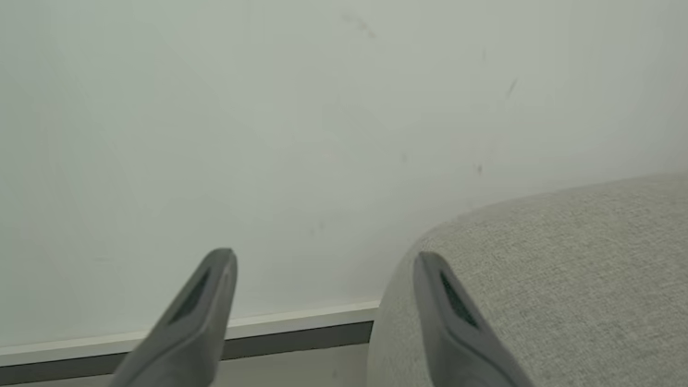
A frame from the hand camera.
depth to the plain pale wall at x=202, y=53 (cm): 46.9
